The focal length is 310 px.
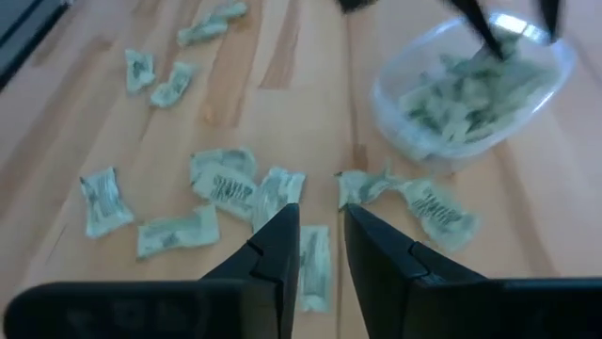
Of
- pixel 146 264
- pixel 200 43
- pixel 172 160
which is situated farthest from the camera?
pixel 200 43

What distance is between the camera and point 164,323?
1.39 inches

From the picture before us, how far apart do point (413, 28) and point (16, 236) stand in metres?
0.401

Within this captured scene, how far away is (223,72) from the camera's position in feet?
1.018

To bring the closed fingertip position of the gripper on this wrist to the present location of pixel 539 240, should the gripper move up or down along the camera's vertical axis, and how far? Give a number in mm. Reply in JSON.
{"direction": "down", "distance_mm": 28}

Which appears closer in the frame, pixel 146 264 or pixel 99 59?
pixel 146 264

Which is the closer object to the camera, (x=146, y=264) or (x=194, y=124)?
(x=146, y=264)

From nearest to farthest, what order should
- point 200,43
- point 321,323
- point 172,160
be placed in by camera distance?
point 321,323
point 172,160
point 200,43

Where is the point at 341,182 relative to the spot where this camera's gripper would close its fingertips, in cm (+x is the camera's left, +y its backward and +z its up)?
(-2.0, -10.9, 0.9)

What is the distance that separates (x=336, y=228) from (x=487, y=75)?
0.156 m

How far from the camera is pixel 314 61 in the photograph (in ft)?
1.007

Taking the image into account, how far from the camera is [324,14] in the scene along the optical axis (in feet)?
1.141

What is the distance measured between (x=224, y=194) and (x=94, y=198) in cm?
10.4

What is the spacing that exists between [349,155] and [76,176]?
9.03 inches

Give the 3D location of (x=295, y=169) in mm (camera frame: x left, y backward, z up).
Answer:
(2, -242, 0)

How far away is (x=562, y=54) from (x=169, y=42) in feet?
1.200

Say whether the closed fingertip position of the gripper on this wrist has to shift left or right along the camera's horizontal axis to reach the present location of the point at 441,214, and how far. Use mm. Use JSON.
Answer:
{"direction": "right", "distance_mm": 86}

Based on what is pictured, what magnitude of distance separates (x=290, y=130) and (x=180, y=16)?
0.237m

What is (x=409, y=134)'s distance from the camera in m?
0.199

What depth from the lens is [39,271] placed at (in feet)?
0.708

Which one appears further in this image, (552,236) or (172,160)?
(172,160)

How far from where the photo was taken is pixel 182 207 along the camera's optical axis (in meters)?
0.233

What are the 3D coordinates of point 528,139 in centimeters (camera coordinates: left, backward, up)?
(-17.9, -23.6, 2.2)

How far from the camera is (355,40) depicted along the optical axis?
12.53 inches

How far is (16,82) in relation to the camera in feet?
1.096

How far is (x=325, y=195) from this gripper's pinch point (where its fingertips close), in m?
0.118

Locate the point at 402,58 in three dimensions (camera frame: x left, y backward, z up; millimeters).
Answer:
(-80, -235, 84)
